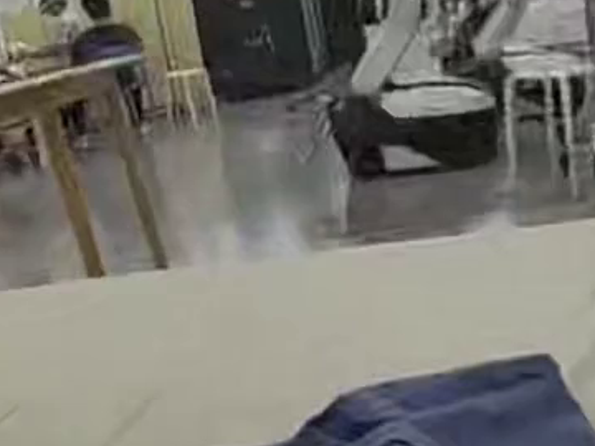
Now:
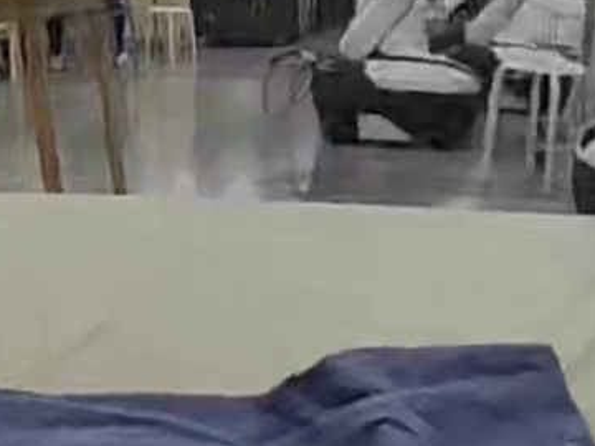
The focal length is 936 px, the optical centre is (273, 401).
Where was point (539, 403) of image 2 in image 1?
[542, 408]
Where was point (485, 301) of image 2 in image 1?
[491, 319]
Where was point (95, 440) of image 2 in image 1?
out of view
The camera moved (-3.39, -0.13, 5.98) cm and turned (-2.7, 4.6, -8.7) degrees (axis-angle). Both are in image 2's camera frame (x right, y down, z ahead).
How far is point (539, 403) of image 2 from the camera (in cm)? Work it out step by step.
Same point in image 1: (542, 408)
Lens distortion: too large to triangulate
Estimated depth: about 57.1 cm
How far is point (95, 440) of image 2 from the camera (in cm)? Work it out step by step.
Same point in image 1: out of view, so can't triangulate
Estimated depth: about 55.6 cm
